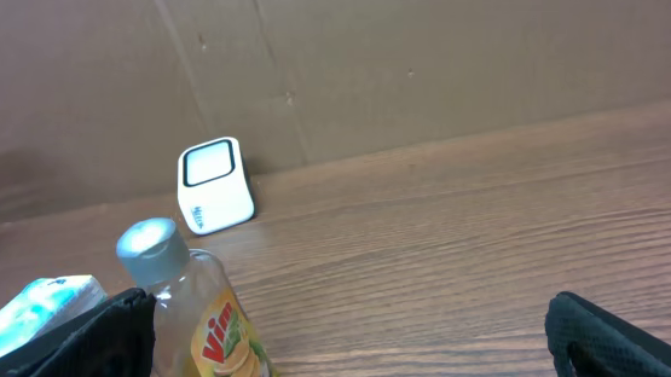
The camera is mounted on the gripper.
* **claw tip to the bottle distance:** 6.6 inches
